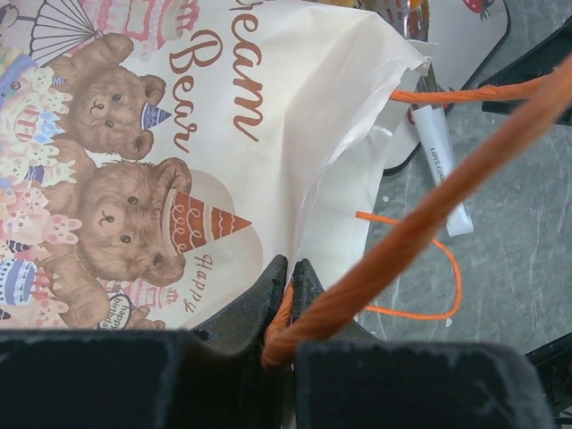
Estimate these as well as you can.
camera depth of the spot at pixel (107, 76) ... 280 mm
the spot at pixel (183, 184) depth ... 270 mm
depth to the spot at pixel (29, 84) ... 276 mm
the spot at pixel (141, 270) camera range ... 270 mm
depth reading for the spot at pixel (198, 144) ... 263 mm
